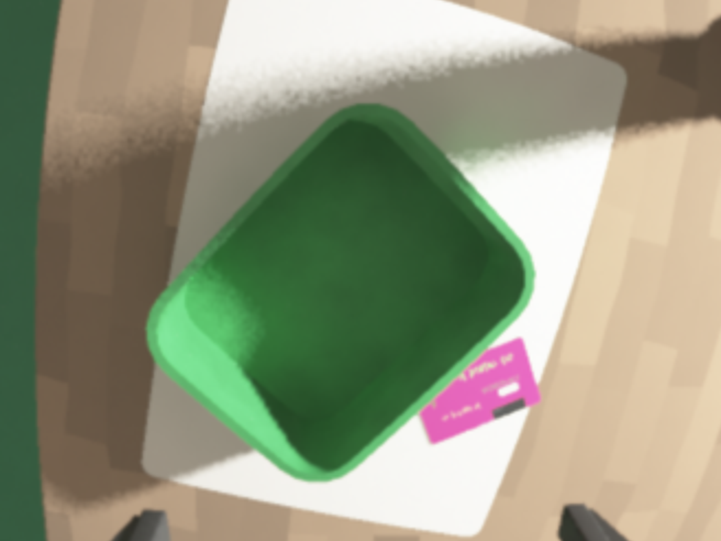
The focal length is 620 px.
Compute the depth of the bin near (341, 295) in camera coordinates. (in mm) Leave out the unit.
=> 394
From where this photo was taken, how far away is pixel (361, 434), in mm? Leave out the unit.
=> 355
What depth would a depth sensor at the camera report for the card near (484, 392), in mm? Leave out the unit.
=> 418
distance from pixel (647, 381) to pixel (201, 275), in mm? Leave out the unit.
=> 333
How far does pixel (201, 275) lie from the point of view of this shot, in mm? Leave out the unit.
=> 384
Which one is less deep in the scene, pixel (515, 1) or pixel (647, 381)?
=> pixel (515, 1)
the camera and pixel (462, 14) less than 260 mm apart?
=> no
For this image, determine the depth of pixel (691, 181). (in mm) Leave out the unit.
=> 400
